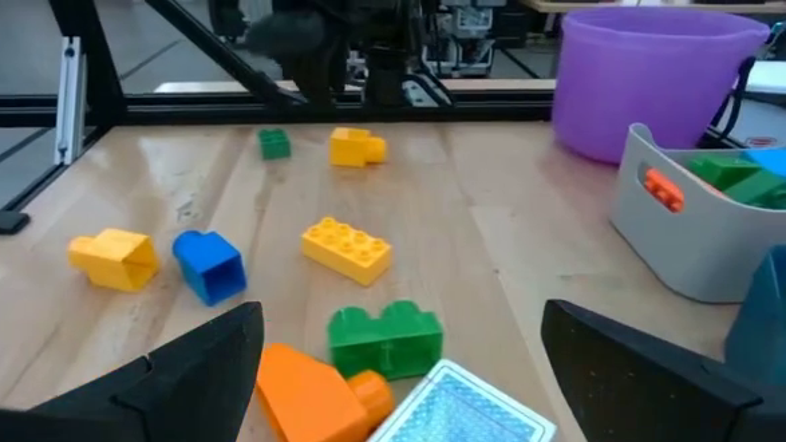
Q: If x runs from the photo's left edge rightward, is the white-blue printed cube at (454, 426)'s x minus the orange brick at (315, 397)'s x positive?
A: yes
Q: If a depth image from this camera shows near things brighter, would the yellow brick at (348, 251) appear darker than the white-blue printed cube at (454, 426)?
A: yes
Q: Sweeping the gripper from the image's right edge toward its left edge, which object does it meet first, the white-blue printed cube at (454, 426) or the orange brick at (315, 397)?
A: the white-blue printed cube
